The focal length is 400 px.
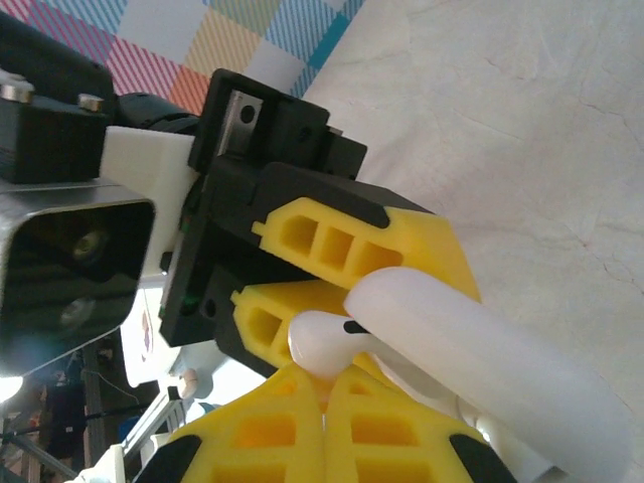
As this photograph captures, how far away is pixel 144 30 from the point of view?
0.501m

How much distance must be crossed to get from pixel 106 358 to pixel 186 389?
284.7 cm

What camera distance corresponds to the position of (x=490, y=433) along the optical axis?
3.28 inches

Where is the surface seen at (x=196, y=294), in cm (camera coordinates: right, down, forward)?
(-4.1, 1.8, 13.6)

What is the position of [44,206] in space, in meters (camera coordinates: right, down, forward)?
(-0.054, -0.007, 0.078)

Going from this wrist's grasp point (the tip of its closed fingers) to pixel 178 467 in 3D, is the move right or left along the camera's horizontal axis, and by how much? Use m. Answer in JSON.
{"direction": "left", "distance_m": 0.021}

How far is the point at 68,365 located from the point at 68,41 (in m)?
3.265

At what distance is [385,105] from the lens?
1.575 feet

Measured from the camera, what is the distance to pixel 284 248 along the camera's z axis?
113 mm

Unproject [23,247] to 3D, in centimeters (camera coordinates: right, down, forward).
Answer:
(-5.7, 0.1, 7.6)

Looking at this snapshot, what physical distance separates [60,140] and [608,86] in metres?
0.379

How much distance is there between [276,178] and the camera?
0.112 m

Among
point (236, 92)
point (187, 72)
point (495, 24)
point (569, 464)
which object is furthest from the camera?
point (187, 72)

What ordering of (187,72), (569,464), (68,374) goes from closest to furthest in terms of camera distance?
1. (569,464)
2. (187,72)
3. (68,374)

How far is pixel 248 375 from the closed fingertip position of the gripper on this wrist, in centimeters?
54.8

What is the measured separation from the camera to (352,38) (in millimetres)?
540

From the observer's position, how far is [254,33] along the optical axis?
561mm

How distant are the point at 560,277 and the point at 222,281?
0.974ft

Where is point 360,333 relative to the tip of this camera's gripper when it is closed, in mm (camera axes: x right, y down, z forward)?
(9, -14, -1)

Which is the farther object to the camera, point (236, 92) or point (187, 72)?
point (187, 72)

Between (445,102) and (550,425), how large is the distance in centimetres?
40.9

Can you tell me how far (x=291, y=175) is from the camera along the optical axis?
4.31 inches

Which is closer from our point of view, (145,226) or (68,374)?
(145,226)

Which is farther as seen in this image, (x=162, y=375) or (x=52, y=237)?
(x=162, y=375)

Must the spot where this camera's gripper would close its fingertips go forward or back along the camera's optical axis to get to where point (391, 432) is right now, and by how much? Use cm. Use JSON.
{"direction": "back", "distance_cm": 2.2}

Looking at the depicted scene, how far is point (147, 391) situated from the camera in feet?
9.275

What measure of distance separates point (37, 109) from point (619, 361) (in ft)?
1.179
